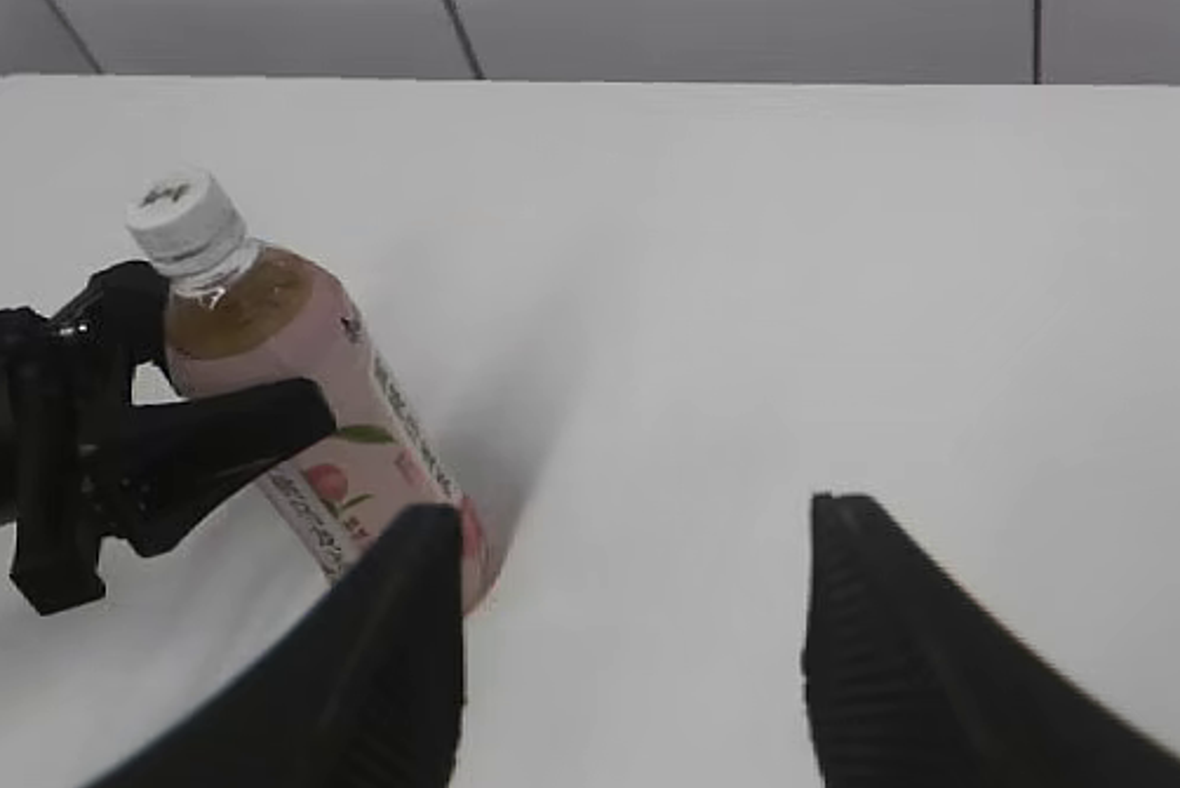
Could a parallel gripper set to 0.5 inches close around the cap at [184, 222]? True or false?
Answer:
False.
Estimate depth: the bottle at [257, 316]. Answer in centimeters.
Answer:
36.4 centimeters.
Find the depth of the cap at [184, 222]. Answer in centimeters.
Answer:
35.2 centimeters.
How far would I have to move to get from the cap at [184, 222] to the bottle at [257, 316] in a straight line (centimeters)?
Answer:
3.6 centimeters.
